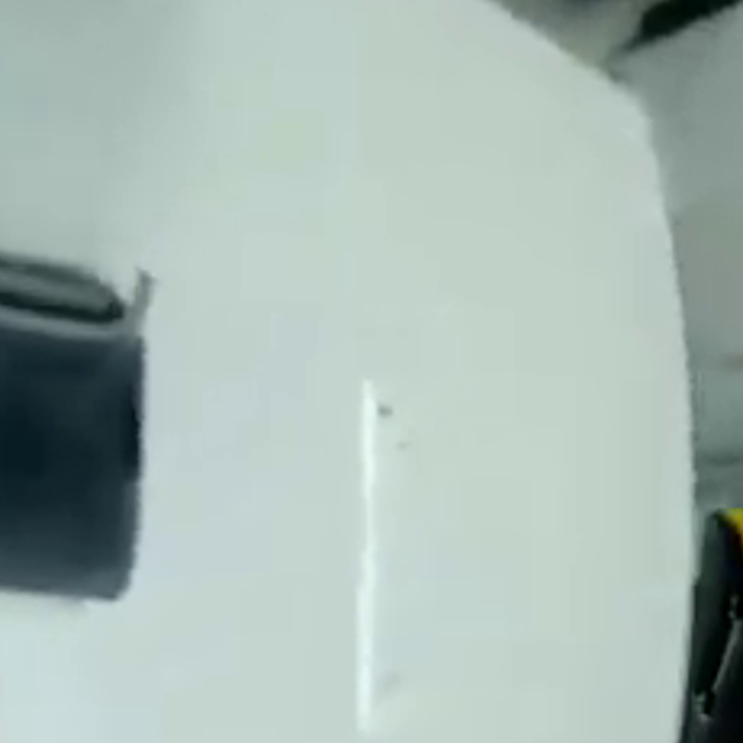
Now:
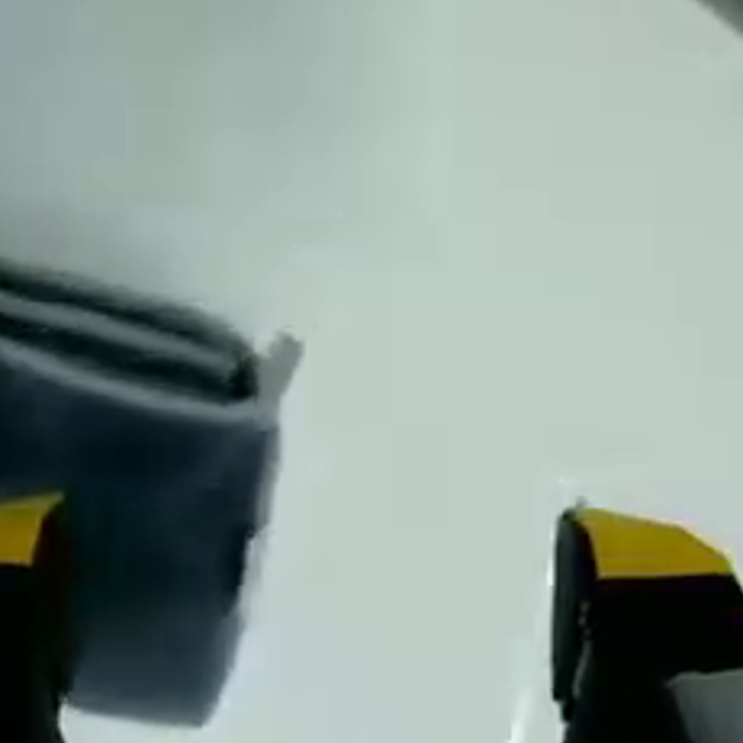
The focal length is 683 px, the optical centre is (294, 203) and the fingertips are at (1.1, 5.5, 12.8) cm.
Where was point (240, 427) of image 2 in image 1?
[118, 343]
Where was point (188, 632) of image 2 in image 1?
[104, 501]
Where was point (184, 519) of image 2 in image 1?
[86, 415]
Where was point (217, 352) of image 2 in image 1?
[90, 292]
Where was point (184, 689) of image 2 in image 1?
[98, 564]
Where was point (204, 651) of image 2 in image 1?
[117, 516]
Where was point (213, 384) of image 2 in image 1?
[91, 313]
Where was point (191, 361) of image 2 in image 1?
[72, 300]
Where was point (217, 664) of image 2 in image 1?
[126, 537]
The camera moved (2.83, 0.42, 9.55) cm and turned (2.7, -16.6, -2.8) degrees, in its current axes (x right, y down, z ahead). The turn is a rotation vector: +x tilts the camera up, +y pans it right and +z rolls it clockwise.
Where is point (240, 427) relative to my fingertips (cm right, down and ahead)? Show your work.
Match in image 1: (118, 343)
Lens distortion: too large to triangulate
Estimated depth ≈ 23.3 cm
Right of the camera ≈ -1.9 cm
Down from the camera ≈ 8.0 cm
From the fingertips = (right, down, depth) - fingertips = (-1.9, 8.0, 23.3) - (1.1, 5.5, 12.8) = (-3.0, 2.5, 10.5) cm
Between the fingers? no
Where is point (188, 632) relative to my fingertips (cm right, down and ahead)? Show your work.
Match in image 1: (104, 501)
Lens distortion: too large to triangulate
Estimated depth ≈ 21.5 cm
Right of the camera ≈ -3.9 cm
Down from the camera ≈ 15.9 cm
From the fingertips = (right, down, depth) - fingertips = (-3.9, 15.9, 21.5) - (1.1, 5.5, 12.8) = (-5.0, 10.4, 8.7) cm
Between the fingers? no
